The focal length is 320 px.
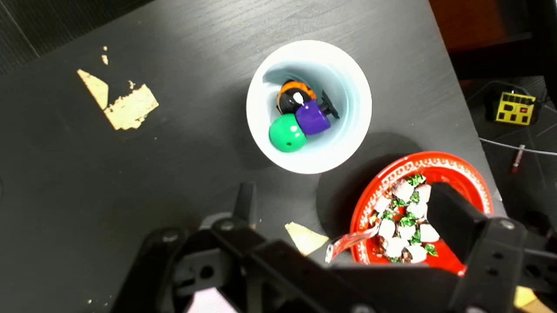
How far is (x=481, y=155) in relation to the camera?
41.5 cm

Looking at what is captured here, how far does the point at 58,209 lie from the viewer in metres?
0.323

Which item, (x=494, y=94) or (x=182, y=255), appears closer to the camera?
(x=182, y=255)

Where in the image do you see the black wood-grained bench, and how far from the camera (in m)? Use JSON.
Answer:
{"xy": [209, 52], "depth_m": 0.325}

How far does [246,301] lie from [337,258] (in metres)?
0.321

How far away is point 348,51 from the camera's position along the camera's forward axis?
0.354 metres

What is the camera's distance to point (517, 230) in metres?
0.112

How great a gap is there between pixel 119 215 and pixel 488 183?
45.5 cm

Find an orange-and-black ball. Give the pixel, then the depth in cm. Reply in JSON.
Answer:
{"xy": [291, 100], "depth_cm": 28.0}

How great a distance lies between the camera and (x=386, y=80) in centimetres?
36.9

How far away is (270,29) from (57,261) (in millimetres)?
328

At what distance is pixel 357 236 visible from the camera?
12.45 inches

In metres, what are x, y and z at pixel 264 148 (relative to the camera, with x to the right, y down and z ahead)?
(-0.012, -0.006, 0.239)

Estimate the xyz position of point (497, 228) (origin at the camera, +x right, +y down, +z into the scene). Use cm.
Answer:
(7.6, 2.5, 11.2)

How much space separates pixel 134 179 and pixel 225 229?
10.13 inches

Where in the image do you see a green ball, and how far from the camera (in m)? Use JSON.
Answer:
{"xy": [286, 132], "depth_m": 0.274}

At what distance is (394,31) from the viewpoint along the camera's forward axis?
361mm

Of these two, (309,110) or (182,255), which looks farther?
(309,110)

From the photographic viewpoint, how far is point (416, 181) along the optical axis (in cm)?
37.6

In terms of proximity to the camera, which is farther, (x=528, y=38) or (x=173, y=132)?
(x=528, y=38)
